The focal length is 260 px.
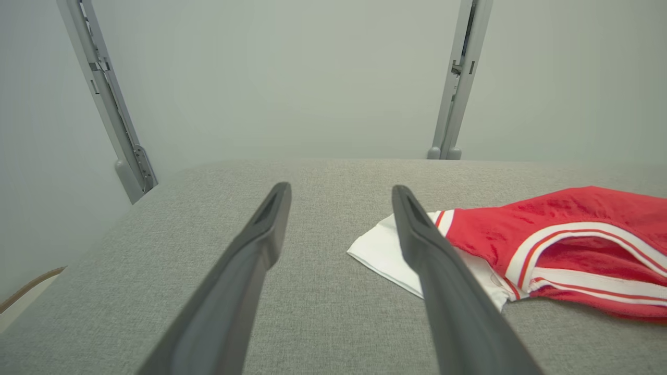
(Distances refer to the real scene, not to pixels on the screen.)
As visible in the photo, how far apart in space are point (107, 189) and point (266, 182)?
0.577 m

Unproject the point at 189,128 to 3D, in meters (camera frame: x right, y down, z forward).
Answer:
(-0.449, -0.163, 0.794)

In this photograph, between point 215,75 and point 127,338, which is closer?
point 127,338

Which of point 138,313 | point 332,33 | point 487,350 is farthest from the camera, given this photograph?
point 332,33

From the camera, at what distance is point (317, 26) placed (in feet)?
2.151

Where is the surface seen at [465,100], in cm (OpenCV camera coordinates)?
(39.6, -23.6, 75.2)

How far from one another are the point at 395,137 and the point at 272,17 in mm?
482

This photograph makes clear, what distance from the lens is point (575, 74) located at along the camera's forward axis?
70.2 centimetres

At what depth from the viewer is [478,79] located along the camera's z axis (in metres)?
0.719

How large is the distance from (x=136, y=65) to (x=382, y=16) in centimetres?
69.0

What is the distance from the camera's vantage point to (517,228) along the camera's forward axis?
0.236 m

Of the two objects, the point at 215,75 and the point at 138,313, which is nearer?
the point at 138,313

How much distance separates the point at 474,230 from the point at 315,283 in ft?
0.511

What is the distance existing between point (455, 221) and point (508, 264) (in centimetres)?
5.5

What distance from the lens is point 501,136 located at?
31.61 inches

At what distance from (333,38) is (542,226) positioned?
0.636 meters

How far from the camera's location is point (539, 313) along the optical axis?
0.666ft

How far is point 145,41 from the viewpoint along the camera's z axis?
26.34 inches

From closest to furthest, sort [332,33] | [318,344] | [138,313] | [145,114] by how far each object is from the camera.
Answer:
[318,344], [138,313], [332,33], [145,114]

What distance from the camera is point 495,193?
0.353 meters

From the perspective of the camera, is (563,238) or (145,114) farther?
(145,114)

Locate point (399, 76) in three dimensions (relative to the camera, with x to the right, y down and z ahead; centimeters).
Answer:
(19.0, -29.3, 71.8)

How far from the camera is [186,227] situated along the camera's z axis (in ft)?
0.987
